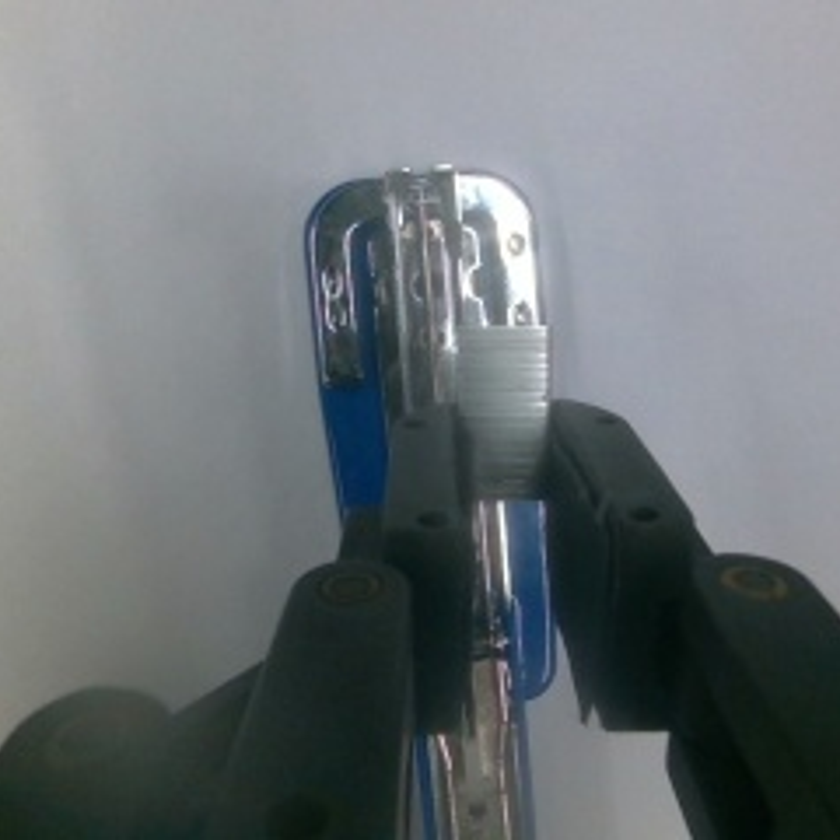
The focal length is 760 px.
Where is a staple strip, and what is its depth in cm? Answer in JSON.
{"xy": [505, 397], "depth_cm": 10.5}
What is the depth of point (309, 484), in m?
0.197
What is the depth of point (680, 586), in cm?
7.4
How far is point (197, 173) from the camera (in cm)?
19.2
